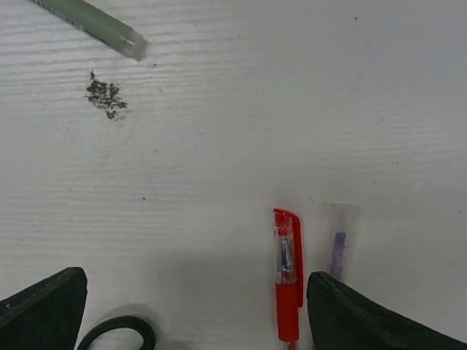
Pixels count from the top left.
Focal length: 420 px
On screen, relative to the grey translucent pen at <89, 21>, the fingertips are lower.
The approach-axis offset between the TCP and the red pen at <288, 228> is 1.6 in.
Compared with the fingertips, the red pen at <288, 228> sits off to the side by 1.6 in to the right.
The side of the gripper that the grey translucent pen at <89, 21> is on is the left.
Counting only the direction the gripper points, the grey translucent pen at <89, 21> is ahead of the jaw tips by 3.9 in.
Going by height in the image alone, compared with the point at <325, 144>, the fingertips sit lower.
